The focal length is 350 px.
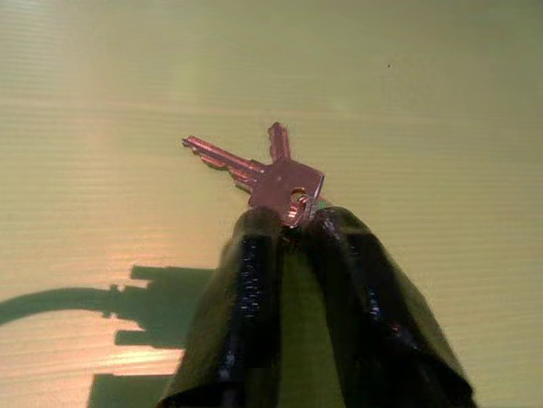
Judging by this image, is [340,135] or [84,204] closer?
[84,204]

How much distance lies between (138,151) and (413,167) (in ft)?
0.336

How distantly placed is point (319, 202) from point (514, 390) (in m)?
0.079

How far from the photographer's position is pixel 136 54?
137 mm

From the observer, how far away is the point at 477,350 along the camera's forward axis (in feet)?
0.340

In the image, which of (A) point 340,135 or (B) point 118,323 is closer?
(B) point 118,323

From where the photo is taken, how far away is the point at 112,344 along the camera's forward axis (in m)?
0.089

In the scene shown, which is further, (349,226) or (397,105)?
(397,105)

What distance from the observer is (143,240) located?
10.3 centimetres

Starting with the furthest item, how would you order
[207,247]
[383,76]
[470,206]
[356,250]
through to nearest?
[383,76] > [470,206] > [207,247] > [356,250]

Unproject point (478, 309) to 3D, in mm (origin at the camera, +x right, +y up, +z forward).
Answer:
(66, -34, 110)

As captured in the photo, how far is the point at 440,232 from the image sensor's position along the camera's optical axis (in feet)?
0.400

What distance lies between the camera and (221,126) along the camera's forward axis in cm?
12.7

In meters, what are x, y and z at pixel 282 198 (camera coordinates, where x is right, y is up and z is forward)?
(0.004, 0.002, 0.118)

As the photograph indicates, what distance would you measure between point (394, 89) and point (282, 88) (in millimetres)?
53

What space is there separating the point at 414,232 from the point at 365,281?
6.2cm

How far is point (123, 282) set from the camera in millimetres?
96

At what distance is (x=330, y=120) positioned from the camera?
138mm

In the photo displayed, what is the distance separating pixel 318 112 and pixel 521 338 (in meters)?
0.103

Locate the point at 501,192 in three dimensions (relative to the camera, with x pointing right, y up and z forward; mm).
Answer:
(92, 5, 137)

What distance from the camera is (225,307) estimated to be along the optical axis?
0.063 metres

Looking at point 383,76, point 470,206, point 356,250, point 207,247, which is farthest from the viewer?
point 383,76

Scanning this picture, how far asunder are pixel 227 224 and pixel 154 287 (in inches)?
1.11
